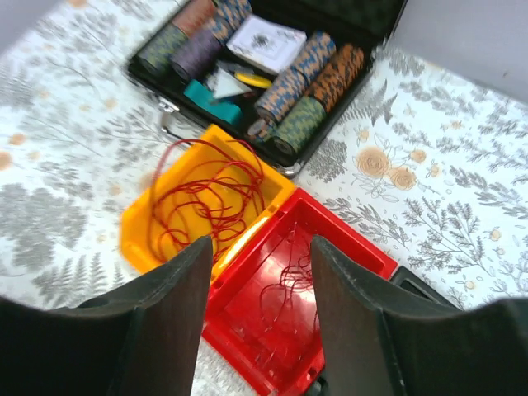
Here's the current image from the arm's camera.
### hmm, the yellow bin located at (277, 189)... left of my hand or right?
Right

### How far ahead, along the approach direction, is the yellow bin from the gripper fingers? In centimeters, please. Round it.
15 cm

